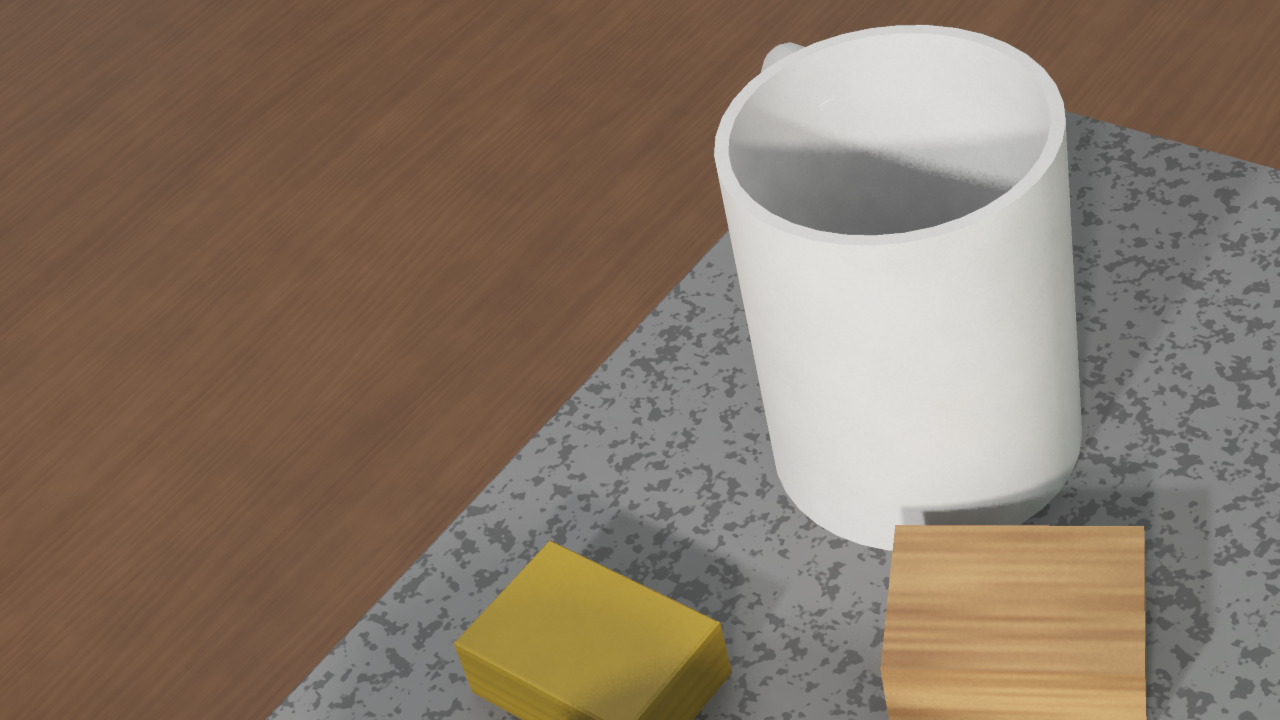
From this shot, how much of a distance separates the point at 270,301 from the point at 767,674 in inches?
57.30

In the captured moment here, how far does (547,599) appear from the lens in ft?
1.53

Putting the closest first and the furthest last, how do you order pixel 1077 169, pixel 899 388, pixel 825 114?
pixel 899 388, pixel 825 114, pixel 1077 169

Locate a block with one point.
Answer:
(1016, 623)

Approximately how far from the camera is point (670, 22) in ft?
6.79

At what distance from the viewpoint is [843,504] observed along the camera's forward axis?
0.48 meters

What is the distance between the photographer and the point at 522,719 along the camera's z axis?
0.47 metres

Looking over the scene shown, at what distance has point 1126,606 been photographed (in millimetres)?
433

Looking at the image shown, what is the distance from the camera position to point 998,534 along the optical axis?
0.45 m

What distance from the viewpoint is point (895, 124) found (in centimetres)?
48.4

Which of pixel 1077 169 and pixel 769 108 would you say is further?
pixel 1077 169

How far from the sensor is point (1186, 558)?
0.47 m

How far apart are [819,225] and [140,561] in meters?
1.26

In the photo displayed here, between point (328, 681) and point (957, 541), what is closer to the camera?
point (957, 541)

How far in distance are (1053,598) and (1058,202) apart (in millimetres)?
81

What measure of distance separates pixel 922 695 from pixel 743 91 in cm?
13.5

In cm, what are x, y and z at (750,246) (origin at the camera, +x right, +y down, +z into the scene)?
(2.3, -2.4, 44.1)

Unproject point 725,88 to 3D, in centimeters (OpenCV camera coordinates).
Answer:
(7.9, -25.2, 197.5)
